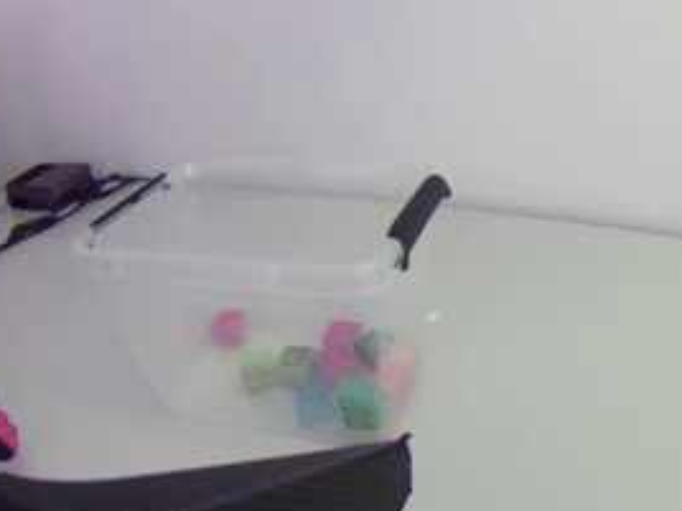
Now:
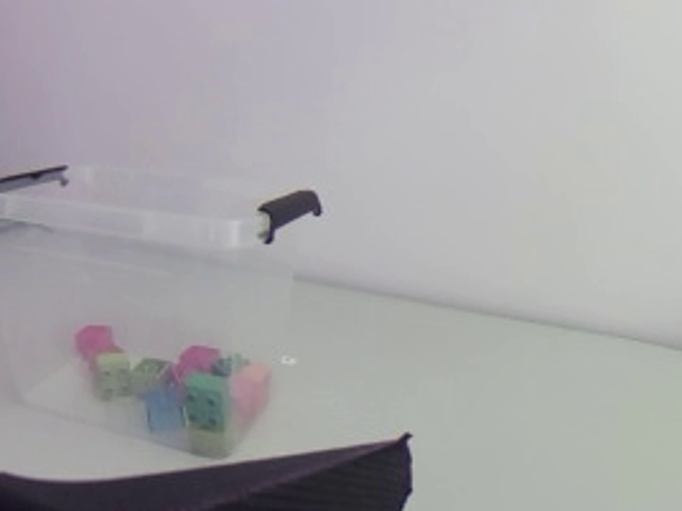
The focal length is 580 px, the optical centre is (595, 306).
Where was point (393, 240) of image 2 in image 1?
[522, 161]
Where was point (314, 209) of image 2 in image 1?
[443, 194]
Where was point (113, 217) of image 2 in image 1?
[233, 269]
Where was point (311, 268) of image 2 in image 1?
hidden
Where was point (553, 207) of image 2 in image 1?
out of view
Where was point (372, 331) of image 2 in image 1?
[510, 268]
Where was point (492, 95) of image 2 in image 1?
[614, 9]
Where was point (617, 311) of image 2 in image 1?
out of view
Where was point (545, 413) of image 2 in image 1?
out of view
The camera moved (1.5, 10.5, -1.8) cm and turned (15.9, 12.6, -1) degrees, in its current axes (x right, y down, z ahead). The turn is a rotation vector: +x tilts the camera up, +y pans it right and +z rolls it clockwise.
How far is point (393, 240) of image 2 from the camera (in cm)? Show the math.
In image 1: (522, 161)
Lens distortion: too large to triangulate
Depth by eye ≈ 77.3 cm
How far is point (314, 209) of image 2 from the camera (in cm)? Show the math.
In image 1: (443, 194)
Lens distortion: too large to triangulate
Depth by eye ≈ 40.4 cm
